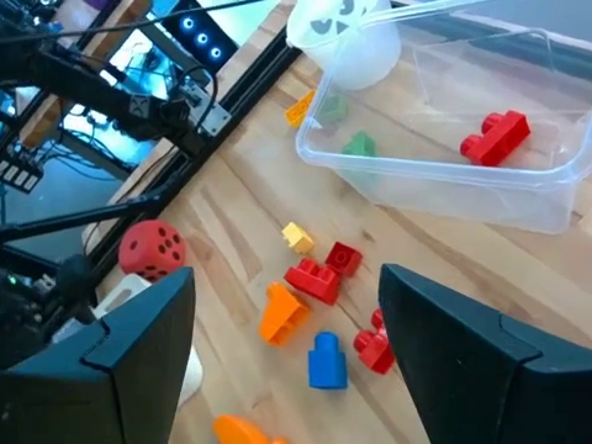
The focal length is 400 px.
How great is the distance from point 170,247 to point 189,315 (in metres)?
0.58

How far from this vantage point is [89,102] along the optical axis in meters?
0.57

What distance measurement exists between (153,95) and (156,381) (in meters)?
0.67

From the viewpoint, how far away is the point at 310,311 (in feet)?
1.66

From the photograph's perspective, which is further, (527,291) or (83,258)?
(83,258)

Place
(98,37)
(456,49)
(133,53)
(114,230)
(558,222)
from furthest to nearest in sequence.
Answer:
(133,53)
(98,37)
(114,230)
(456,49)
(558,222)

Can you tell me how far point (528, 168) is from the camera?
1.461 feet

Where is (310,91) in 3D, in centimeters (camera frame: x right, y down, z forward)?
(2.2, -21.9, 68.3)

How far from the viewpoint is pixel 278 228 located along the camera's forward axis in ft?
1.94

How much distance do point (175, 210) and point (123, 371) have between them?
2.356 ft

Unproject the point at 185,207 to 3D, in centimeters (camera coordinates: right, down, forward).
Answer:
(-20.7, -2.7, 73.4)

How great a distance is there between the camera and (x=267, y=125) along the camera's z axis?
0.71 m

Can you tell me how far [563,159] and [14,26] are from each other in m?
0.64

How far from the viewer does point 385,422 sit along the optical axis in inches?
16.23

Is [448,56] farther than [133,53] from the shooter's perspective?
No

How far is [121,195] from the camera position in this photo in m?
0.88

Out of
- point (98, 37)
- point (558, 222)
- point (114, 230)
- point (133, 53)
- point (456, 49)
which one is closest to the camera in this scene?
point (558, 222)

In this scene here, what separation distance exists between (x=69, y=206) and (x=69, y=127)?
107.2 centimetres

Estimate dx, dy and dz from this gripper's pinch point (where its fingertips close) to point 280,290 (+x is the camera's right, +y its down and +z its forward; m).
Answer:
(-0.020, 0.068, 0.398)

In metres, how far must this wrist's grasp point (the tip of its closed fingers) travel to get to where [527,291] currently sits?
0.36

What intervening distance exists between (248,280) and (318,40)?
362 millimetres

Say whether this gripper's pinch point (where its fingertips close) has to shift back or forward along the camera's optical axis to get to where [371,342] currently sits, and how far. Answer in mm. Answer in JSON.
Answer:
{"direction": "forward", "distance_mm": 312}

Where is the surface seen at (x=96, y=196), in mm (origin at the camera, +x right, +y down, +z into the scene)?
(-1217, -155, 2344)

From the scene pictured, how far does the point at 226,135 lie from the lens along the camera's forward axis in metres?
0.75

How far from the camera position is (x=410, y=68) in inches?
23.17

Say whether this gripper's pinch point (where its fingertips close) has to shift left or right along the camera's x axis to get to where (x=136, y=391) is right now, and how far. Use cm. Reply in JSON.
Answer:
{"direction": "left", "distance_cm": 2.6}

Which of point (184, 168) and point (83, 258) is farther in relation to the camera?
point (184, 168)
